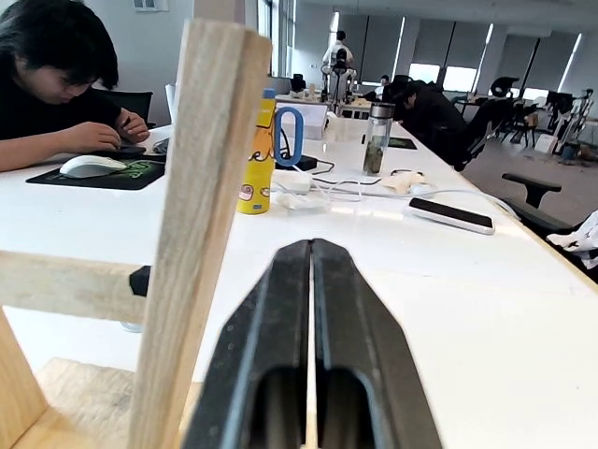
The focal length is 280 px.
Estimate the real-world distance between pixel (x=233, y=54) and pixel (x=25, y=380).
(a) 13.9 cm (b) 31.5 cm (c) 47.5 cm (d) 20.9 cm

d

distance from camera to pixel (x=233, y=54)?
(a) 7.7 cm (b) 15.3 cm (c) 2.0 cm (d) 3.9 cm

a

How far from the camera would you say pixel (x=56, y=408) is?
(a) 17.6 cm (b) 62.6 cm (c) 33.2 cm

a

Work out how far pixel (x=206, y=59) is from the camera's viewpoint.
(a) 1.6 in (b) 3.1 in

b

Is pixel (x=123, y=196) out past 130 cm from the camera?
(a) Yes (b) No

b

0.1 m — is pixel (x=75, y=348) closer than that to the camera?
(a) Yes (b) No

b

